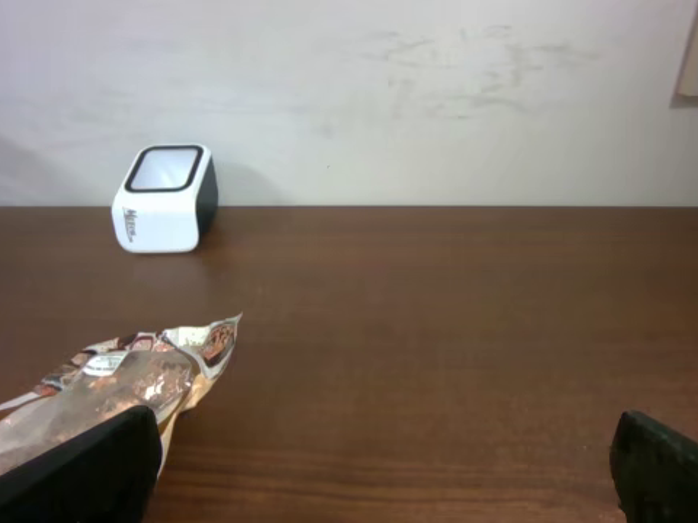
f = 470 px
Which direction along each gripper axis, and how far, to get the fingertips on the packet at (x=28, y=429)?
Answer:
left 0.202 meters; down 0.125 meters; forward 0.127 meters
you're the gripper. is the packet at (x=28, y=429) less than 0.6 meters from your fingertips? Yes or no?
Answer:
yes
